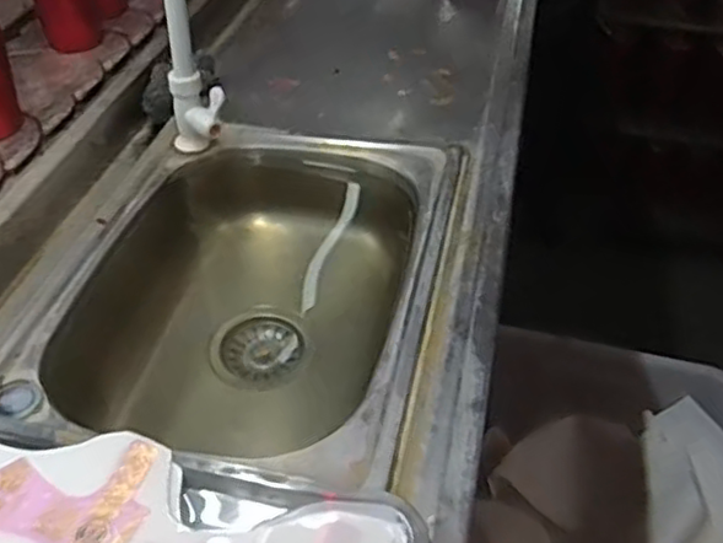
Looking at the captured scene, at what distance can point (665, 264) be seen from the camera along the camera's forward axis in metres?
1.764

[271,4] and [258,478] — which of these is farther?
[271,4]

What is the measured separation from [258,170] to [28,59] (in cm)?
38.1

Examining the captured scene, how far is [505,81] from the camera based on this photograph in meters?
0.988

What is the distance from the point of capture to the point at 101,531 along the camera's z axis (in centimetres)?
51.0

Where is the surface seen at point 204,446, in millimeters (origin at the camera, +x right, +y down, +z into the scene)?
(-150, 167, 741)

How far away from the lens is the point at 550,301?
188.2cm

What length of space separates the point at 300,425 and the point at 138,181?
31.3cm

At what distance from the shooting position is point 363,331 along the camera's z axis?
2.800 ft

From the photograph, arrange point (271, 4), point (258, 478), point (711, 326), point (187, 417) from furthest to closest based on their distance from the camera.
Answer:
point (711, 326) > point (271, 4) > point (187, 417) > point (258, 478)

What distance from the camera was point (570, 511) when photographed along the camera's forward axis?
1.081 metres

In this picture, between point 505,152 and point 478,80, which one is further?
point 478,80

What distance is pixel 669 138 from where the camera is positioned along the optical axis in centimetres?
163.5

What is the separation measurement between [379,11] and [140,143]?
1.669 feet

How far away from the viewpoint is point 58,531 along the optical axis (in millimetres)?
510

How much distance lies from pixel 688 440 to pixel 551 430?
184 millimetres

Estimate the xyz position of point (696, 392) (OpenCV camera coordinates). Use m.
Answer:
(0.495, 0.179, 1.173)

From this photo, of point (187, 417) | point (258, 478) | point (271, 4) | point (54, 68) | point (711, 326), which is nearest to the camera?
point (258, 478)

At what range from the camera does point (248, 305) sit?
32.27 inches

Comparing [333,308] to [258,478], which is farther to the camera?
[333,308]

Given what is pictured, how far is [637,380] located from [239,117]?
713mm

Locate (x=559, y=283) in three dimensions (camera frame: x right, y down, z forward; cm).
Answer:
(46.6, 2.7, 186.3)

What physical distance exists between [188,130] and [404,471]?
19.10 inches
